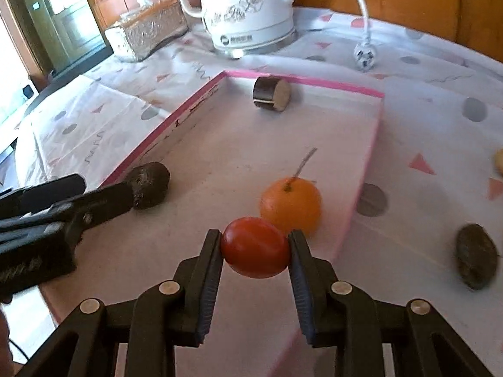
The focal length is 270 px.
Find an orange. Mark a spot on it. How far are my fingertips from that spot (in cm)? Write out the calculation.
Where the fingertips would meet: pixel (257, 238), depth ~ 12.9 cm
Orange: pixel (291, 206), depth ~ 15.6 cm
Forward = object depth - fingertip depth = 15.6 - 12.9 = 2.7 cm
Right of the fingertips ~ 2.0 cm
Down from the fingertips ~ -1.2 cm
Straight-line distance = sqrt(forward**2 + right**2 + down**2) = sqrt(2.7**2 + 2.0**2 + (-1.2)**2) = 3.6 cm
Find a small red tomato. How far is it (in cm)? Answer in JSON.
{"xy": [256, 247], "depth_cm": 10.3}
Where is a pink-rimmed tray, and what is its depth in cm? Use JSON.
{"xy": [306, 82], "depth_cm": 26.3}
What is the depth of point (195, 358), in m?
0.125
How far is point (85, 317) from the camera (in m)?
0.057
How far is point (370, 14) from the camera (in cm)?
38.0
